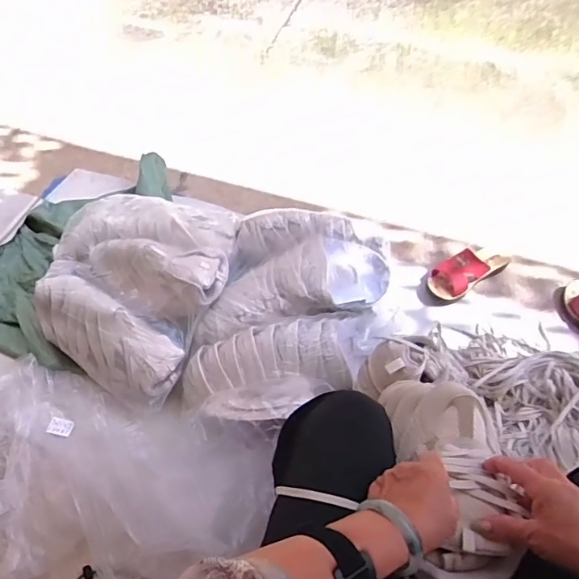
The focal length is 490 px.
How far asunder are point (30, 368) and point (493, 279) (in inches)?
44.85

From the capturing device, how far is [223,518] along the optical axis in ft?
2.476

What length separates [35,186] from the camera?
1.401m

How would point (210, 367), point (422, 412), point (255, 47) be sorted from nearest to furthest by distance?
point (422, 412) → point (210, 367) → point (255, 47)

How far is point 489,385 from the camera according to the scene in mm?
1108

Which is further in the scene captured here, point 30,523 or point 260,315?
point 260,315

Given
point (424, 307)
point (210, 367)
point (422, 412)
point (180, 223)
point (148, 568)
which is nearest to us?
point (422, 412)

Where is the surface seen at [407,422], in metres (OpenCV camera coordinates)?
(0.141, 0.166, 0.614)

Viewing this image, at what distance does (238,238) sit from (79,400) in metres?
0.514

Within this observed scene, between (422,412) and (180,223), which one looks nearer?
(422,412)

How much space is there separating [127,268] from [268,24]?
1.469 m

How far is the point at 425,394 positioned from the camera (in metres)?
0.623

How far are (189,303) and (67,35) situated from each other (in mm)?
1657

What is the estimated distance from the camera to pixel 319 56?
6.596 feet

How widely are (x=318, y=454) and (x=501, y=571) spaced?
0.683 feet

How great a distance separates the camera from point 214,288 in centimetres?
100.7

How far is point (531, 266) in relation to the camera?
1376 mm

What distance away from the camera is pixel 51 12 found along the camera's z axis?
2.159 meters

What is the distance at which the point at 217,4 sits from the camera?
221.8cm

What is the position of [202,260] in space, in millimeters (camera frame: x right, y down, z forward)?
(-180, -55, 1007)

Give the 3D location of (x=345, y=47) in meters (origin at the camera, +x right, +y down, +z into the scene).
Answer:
(0.183, -0.876, 2.063)

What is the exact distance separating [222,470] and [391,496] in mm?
448

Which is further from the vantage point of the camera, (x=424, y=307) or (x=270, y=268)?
(x=424, y=307)
